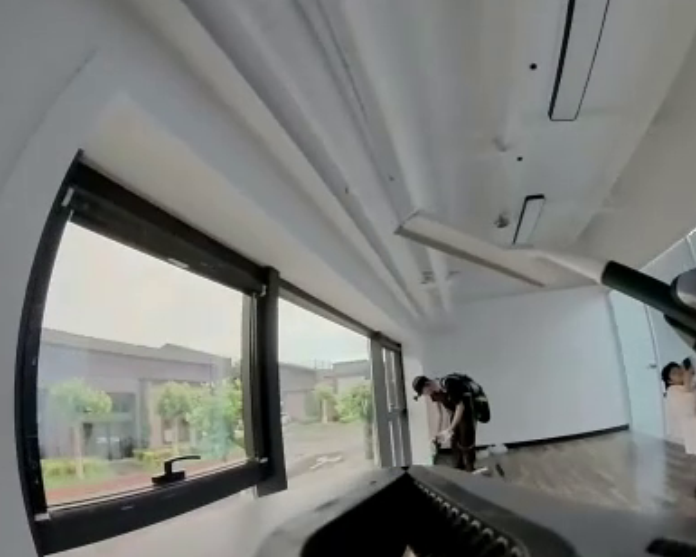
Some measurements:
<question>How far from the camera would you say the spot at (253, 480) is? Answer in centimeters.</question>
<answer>I'd say 88.9 cm.</answer>
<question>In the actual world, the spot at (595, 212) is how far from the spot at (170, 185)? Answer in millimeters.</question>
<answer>roughly 4393 mm</answer>
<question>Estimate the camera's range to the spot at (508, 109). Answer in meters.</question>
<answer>Roughly 1.795 m.</answer>
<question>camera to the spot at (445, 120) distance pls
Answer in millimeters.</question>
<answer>Approximately 1976 mm.</answer>
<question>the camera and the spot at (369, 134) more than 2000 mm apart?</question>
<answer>No</answer>
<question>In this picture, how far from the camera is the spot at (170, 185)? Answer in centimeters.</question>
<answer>It's about 77.9 cm away.</answer>
